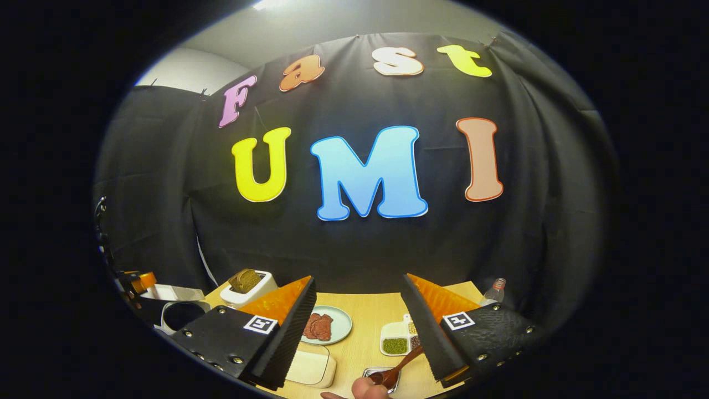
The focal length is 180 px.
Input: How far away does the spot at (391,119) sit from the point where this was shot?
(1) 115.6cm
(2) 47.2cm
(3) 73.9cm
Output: (2) 47.2cm
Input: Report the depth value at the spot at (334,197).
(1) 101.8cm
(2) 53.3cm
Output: (2) 53.3cm
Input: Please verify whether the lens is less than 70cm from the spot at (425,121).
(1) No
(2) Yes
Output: (2) Yes
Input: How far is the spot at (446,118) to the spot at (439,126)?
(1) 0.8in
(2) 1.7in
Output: (2) 1.7in
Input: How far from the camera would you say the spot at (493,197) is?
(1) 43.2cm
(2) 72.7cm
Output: (1) 43.2cm
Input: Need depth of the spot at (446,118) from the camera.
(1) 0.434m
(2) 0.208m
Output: (1) 0.434m
